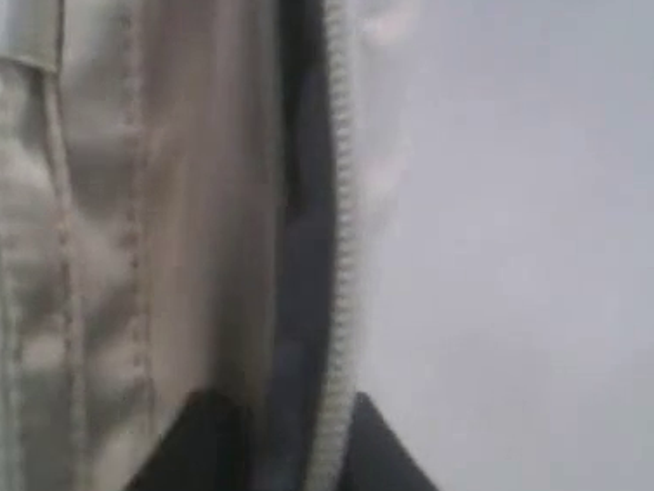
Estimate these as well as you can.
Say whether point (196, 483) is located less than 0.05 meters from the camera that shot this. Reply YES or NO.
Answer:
NO
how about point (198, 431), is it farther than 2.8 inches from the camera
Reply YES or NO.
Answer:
YES
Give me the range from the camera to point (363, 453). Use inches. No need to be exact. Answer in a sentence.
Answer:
The camera is separated from point (363, 453) by 4 inches.
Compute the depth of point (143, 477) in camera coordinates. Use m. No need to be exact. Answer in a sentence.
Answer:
The distance between the lens and point (143, 477) is 0.09 meters.
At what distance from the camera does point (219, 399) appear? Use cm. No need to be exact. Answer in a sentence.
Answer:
The distance between the lens and point (219, 399) is 11 centimeters.
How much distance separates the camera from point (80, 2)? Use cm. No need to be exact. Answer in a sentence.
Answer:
From the lens, point (80, 2) is about 11 centimeters away.
